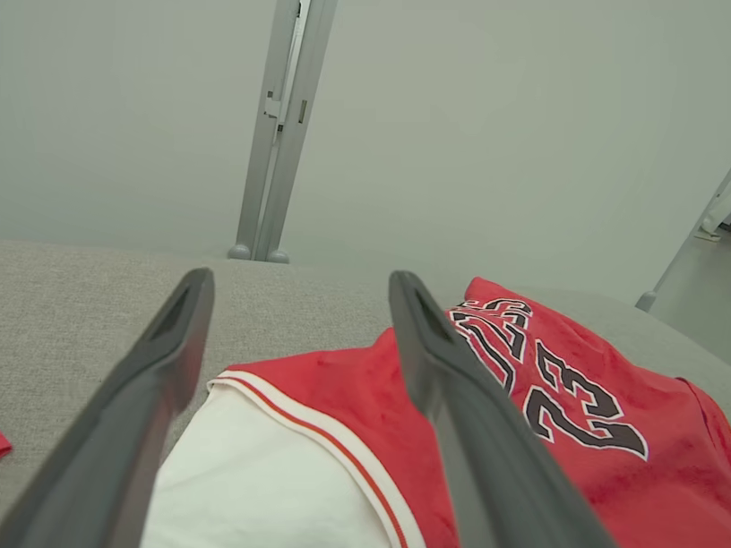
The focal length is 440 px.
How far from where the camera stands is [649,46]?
81.8cm

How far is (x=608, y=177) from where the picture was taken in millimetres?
941

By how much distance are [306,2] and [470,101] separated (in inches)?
12.33

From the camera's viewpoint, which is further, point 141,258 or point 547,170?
point 547,170

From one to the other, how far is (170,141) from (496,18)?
0.54 m

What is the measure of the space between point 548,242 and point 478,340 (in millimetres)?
740

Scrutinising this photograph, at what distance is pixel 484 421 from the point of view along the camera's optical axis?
0.07 meters

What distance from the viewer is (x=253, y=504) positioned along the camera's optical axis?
0.20m

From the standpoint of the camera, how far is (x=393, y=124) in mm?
729

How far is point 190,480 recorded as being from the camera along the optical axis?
0.655 feet

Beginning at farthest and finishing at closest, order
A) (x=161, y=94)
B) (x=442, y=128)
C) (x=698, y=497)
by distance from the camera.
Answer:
(x=442, y=128) → (x=161, y=94) → (x=698, y=497)

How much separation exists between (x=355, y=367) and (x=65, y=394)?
17.3cm

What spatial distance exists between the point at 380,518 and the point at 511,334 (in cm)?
17.5

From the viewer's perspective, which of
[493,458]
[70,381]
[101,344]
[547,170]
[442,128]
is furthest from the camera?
[547,170]

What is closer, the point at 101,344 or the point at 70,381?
the point at 70,381

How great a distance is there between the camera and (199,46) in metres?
0.57

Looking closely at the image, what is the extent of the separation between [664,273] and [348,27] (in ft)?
3.13

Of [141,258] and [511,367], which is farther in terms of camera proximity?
[141,258]

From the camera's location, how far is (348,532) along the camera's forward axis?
7.97 inches

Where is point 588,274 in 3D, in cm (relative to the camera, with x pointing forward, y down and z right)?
(106.8, 0.0, 48.9)

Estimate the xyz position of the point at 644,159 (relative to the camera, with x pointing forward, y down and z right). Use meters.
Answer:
(0.949, -0.227, 0.545)

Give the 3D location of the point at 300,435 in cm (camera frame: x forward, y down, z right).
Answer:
(23.4, 8.7, -3.5)

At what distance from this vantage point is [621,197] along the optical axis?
0.98 m
